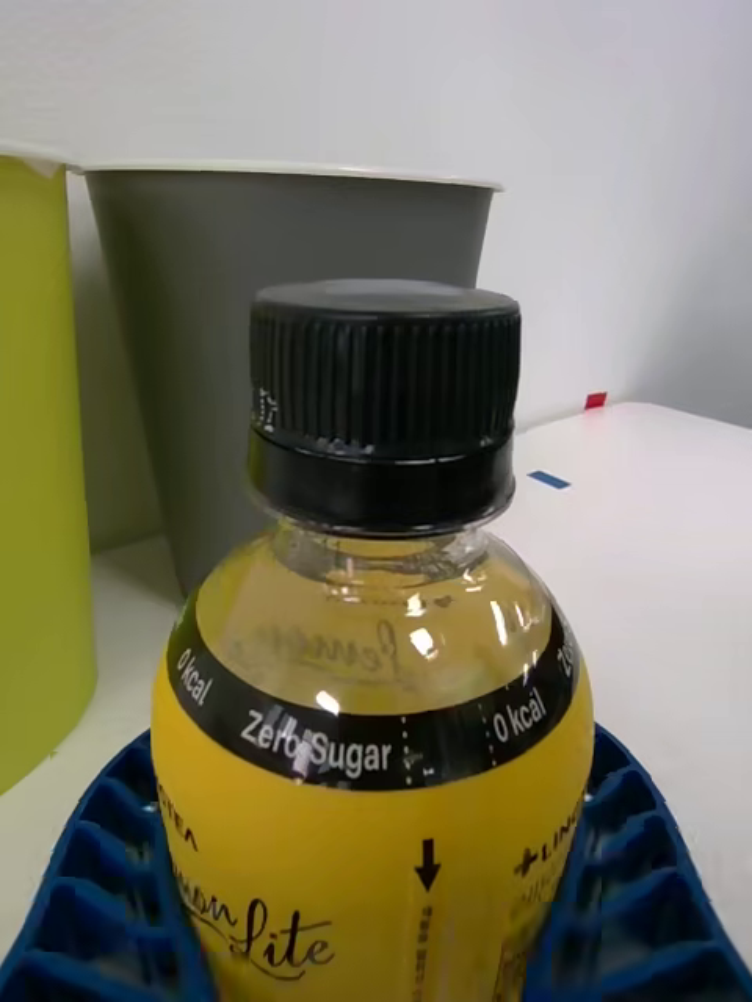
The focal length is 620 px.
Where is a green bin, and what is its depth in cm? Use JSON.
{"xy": [39, 470], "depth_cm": 21.9}
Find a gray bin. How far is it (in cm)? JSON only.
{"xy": [196, 345], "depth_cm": 26.2}
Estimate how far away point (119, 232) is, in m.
0.257
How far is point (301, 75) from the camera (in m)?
0.388
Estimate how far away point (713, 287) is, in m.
0.801
